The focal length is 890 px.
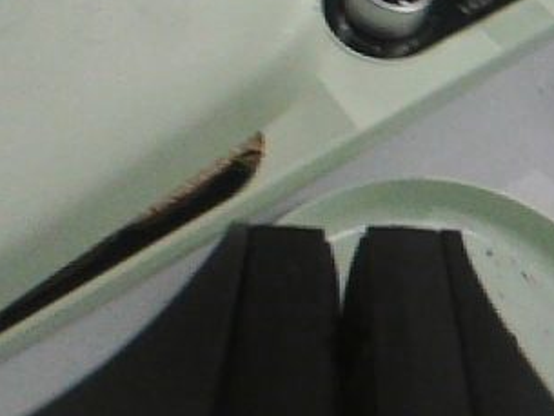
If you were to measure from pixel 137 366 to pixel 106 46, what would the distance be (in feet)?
0.61

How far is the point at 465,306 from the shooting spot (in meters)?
0.10

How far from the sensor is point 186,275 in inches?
14.55

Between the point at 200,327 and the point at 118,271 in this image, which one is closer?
the point at 200,327

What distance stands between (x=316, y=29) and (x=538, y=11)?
0.14 metres

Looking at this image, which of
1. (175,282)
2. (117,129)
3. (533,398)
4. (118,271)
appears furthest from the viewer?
(175,282)

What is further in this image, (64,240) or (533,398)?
(64,240)

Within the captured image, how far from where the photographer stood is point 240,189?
319 mm

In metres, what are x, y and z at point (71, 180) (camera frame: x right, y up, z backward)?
(-0.056, 0.008, -0.250)

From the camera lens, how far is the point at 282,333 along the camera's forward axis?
0.311 feet

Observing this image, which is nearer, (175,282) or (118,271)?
(118,271)

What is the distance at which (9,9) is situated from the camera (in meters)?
0.26

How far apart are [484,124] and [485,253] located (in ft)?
0.21

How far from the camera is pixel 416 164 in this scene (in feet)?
1.30

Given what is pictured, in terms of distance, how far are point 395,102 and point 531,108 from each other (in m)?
0.10

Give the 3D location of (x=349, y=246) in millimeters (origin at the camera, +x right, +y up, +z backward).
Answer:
(30, -16, -371)

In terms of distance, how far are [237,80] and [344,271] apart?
134 millimetres

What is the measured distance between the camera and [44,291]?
11.71 inches

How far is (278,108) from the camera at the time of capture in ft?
0.88

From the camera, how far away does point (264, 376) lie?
0.09 m

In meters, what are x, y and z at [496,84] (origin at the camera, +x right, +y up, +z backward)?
(0.105, 0.058, -0.416)

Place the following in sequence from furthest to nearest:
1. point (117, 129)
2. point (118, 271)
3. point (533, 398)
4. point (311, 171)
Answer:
point (311, 171)
point (118, 271)
point (117, 129)
point (533, 398)

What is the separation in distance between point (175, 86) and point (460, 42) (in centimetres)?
14.8
